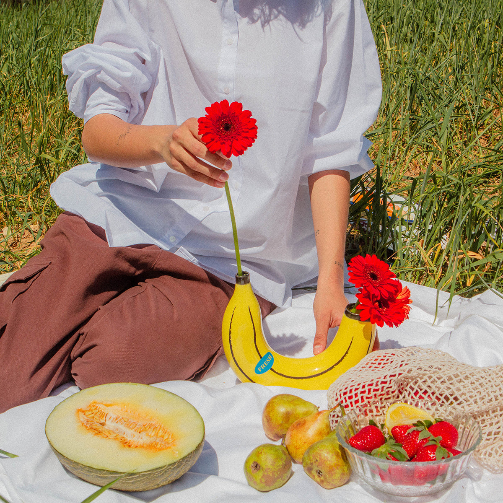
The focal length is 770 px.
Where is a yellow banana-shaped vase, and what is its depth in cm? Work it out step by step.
Pixel: (279, 365)
Edges: (221, 333), (359, 360)
Apparent span = sqrt((359 - 221)^2 + (360 - 333)^2) = 141 px
Real span: about 19.1 cm
Depth = focal length * real span / apparent span = 770 * 19.1 / 141 = 104.3 cm
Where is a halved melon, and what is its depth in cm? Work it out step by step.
Pixel: (126, 435)
Edges: (45, 429), (203, 440)
Apparent span = sqrt((203 - 45)^2 + (440 - 429)^2) = 158 px
Real span: about 18.2 cm
Depth = focal length * real span / apparent span = 770 * 18.2 / 158 = 88.7 cm
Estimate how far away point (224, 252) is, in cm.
115.9
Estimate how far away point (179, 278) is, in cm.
114.9
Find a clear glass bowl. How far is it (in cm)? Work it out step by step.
Pixel: (409, 470)
Edges: (341, 444), (472, 453)
Apparent span = sqrt((472 - 341)^2 + (453 - 444)^2) = 131 px
Real span: about 14.4 cm
Depth = focal length * real span / apparent span = 770 * 14.4 / 131 = 84.6 cm
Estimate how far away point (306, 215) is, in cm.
125.9
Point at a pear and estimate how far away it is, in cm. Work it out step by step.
Pixel: (327, 462)
Edges: (318, 440), (336, 487)
Apparent span = sqrt((336 - 318)^2 + (487 - 440)^2) = 50 px
Real span: about 5.7 cm
Depth = focal length * real span / apparent span = 770 * 5.7 / 50 = 87.8 cm
